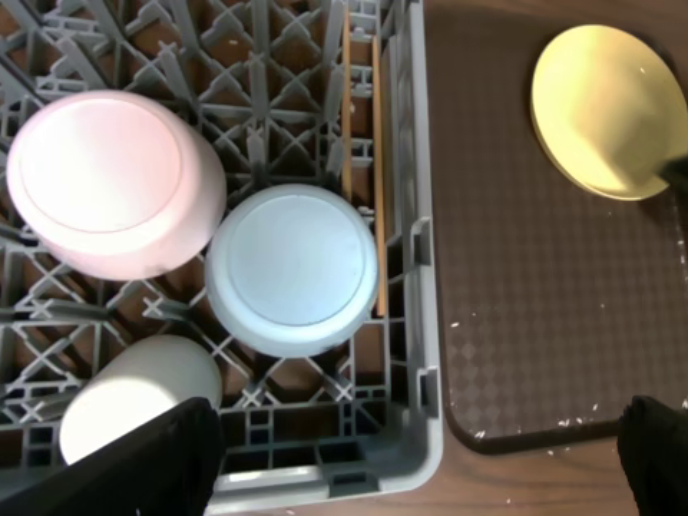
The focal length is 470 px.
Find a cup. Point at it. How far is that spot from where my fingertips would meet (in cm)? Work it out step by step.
Where the fingertips would meet: pixel (410, 423), depth ≈ 9.5 cm
Cup: pixel (116, 184), depth ≈ 26.2 cm
Ahead = object depth - fingertip depth = 26.2 - 9.5 = 16.7 cm
Right of the fingertips ≈ -16.8 cm
Down from the fingertips ≈ -7.6 cm
Straight-line distance = sqrt(ahead^2 + right^2 + down^2) = sqrt(16.7^2 + (-16.8)^2 + (-7.6)^2) = 24.9 cm
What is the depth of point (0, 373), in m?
0.298
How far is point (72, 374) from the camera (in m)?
0.309
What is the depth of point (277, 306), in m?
0.274
